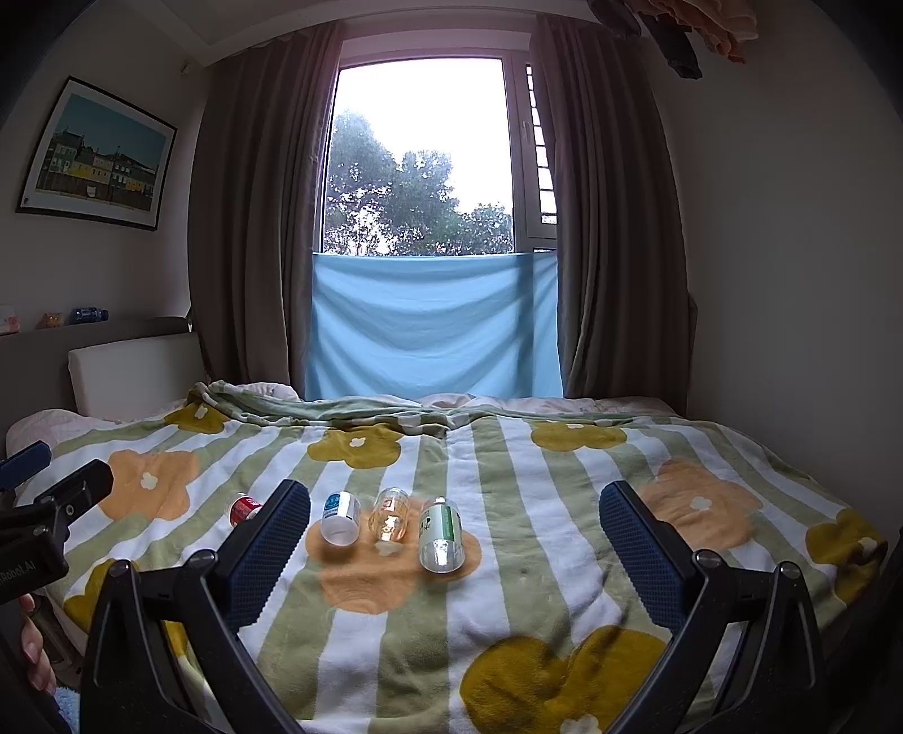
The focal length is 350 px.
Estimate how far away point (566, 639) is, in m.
0.295
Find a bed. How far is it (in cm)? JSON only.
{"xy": [565, 451], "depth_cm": 74.9}
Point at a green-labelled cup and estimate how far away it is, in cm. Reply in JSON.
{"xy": [441, 534], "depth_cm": 43.0}
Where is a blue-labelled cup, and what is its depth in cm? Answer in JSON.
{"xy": [341, 518], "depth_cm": 48.3}
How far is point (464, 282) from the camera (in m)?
1.398
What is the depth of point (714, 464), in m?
0.590
